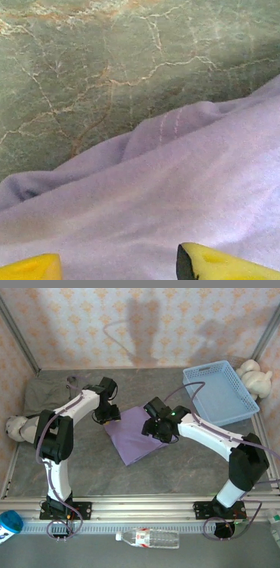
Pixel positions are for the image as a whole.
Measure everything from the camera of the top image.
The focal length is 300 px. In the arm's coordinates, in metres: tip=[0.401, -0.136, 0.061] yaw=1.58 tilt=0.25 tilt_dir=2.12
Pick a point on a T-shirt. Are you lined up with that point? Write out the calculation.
T-shirt: pixel (217, 193)
Spot straight below the gripper: (105, 219)
Gap right in the picture: about 0.045 m
Gap up in the picture: about 0.007 m
Picture right, in the arm's axes = (cos(yaw), sin(yaw)) = (cos(1.58), sin(1.58)) = (-0.009, 1.000)
Picture up, in the arm's axes = (-sin(yaw), cos(yaw)) = (-1.000, -0.009)
Move = gap right * picture right + gap up * picture up = 0.045 * (-0.009, 1.000) + 0.007 * (-1.000, -0.009) = (-0.007, 0.045) m
New position = tip + move = (0.401, -0.136) + (-0.007, 0.045) = (0.394, -0.091) m
Distance to move = sqrt((-0.007)^2 + 0.045^2) = 0.046 m
Lined up (within 0.02 m)? 0.046 >= 0.02, so no
